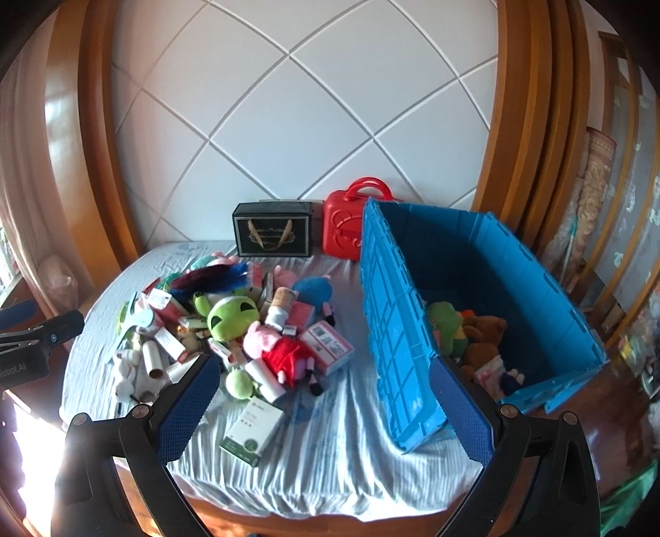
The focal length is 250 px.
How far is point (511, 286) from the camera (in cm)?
54.7
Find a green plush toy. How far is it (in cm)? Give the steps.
Position in the image: (232, 316)
Opposite edges: (224, 297), (240, 336)
Apparent size = √((240 − 224)² + (336 − 297)²) = 42 px
Actual size ≈ 10.2 cm
Depth = focal length × actual size / apparent size = 250 × 10.2 / 42 = 60.7 cm
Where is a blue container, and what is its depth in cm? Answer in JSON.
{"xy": [423, 254], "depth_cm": 75.2}
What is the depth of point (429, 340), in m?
0.29
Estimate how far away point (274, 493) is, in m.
0.34
